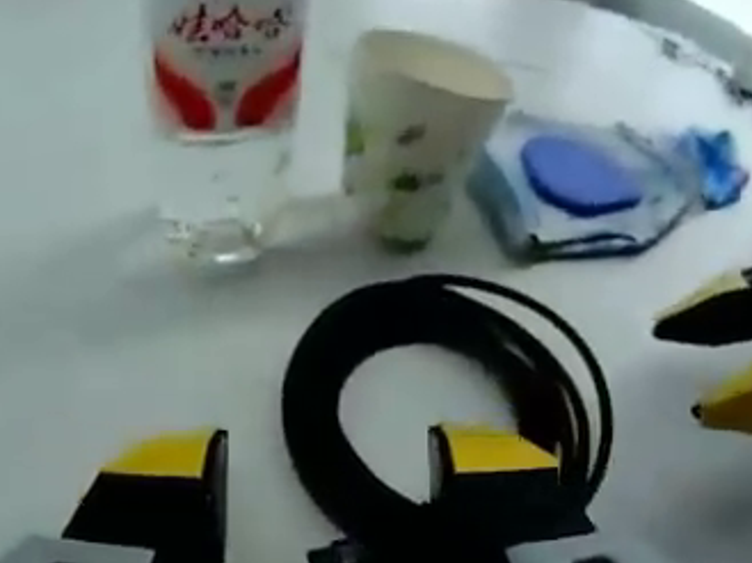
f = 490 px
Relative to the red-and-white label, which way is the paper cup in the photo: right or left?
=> Right
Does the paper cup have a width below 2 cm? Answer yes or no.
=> No
